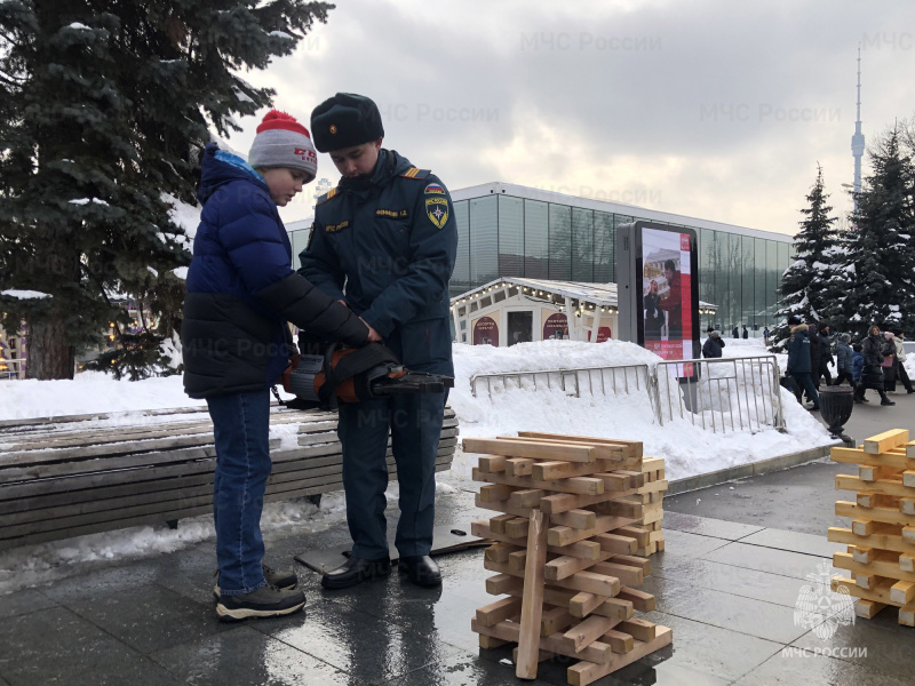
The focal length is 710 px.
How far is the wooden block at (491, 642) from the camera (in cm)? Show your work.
Edge pixels: (478, 635), (507, 643)
Actual size ≈ 11.8 cm
Size in the image = √((507 − 478)² + (643 − 635)²) = 30 px
Distance = focal length × actual size / size in the image = 710 × 11.8 / 30 = 279.3 cm
